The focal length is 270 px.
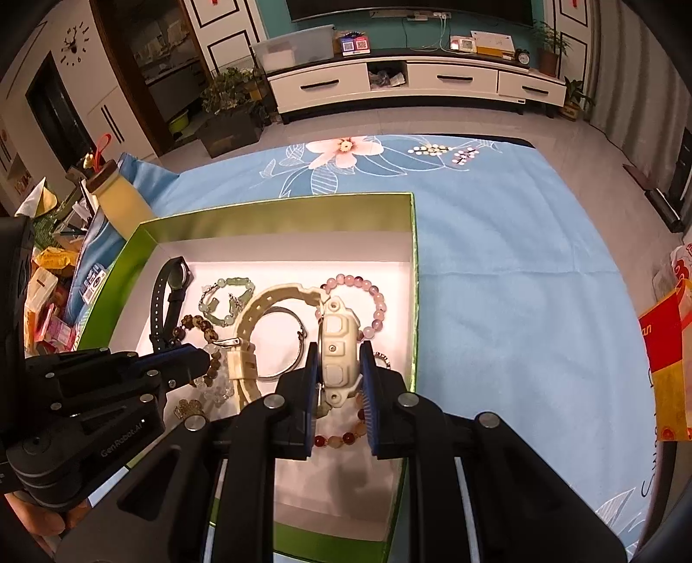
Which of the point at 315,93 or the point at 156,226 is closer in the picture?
the point at 156,226

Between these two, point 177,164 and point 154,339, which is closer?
point 154,339

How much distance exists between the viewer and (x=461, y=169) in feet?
0.93

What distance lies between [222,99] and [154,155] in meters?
1.18

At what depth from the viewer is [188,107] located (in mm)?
2358

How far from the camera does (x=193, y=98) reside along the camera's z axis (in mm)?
2394

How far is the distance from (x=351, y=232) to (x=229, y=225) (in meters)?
0.10

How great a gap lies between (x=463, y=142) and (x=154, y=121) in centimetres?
279.9

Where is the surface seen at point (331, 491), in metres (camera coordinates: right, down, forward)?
(-0.007, 0.134, 0.132)

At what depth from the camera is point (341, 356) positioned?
0.10 meters

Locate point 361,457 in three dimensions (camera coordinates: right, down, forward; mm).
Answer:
(13, 111, 143)

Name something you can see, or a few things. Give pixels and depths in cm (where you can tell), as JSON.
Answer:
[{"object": "blue flowered cloth", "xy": [498, 268], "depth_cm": 20.2}, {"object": "cream watch", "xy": [337, 342], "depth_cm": 10.5}, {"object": "red bag", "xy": [666, 346]}]

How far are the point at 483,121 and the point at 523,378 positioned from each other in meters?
1.69

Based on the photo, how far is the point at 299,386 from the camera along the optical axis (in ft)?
0.29

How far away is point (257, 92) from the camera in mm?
1416

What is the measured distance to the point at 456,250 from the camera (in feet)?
0.72

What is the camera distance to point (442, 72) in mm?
1155

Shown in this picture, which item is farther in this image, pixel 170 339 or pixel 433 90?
pixel 433 90
